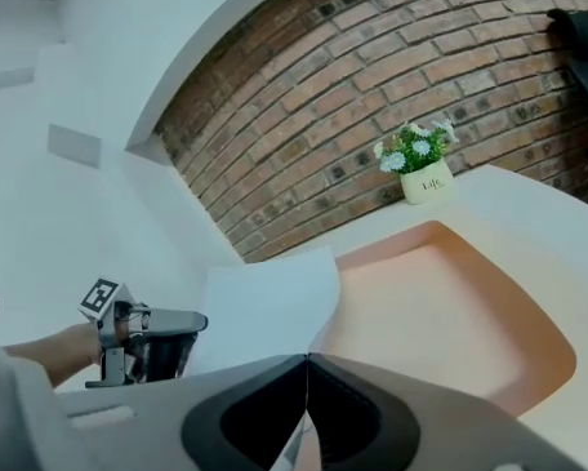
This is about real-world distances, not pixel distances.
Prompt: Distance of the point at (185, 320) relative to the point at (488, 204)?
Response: 515 mm.

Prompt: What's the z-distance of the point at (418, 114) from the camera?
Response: 403 mm.

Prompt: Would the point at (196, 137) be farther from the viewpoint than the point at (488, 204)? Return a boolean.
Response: True

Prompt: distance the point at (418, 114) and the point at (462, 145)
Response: 140 mm.

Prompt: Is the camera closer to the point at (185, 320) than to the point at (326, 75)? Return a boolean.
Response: True

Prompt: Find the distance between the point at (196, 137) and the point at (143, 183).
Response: 243 mm.

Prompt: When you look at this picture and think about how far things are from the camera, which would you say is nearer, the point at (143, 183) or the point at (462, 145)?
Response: The point at (462, 145).

